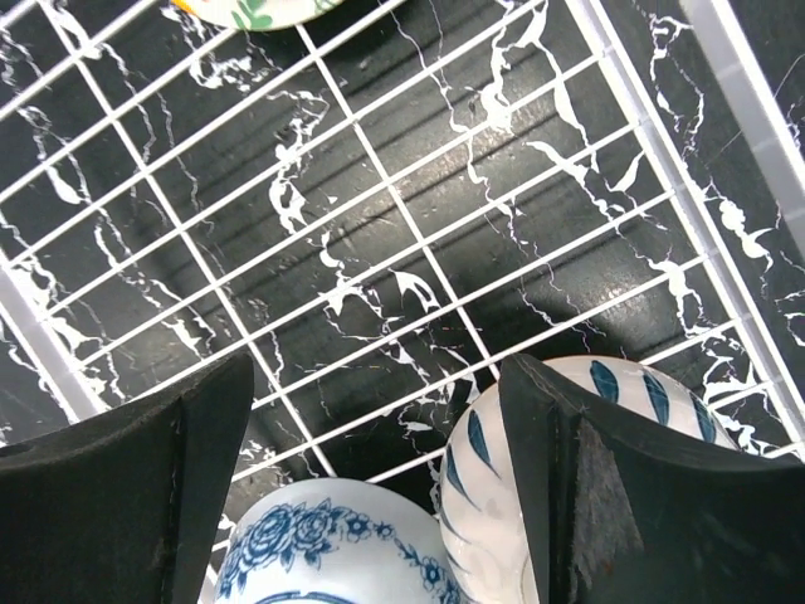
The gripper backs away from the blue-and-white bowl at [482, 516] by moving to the left.
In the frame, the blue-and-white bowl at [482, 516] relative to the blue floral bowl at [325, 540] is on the right.
